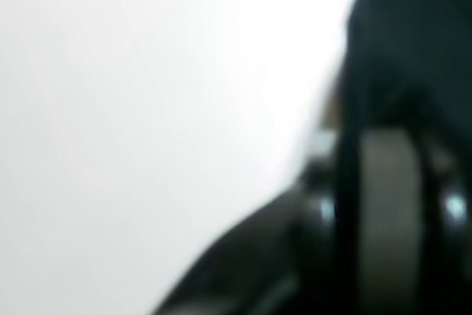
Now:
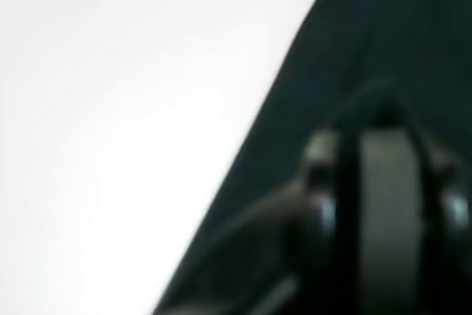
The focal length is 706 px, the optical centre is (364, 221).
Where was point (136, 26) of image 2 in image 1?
out of view
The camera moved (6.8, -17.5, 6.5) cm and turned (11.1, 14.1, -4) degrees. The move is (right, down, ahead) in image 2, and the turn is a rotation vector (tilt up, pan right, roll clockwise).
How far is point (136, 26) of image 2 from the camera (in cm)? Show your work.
Match in image 1: out of view, so can't triangulate
Estimated depth: about 22.6 cm
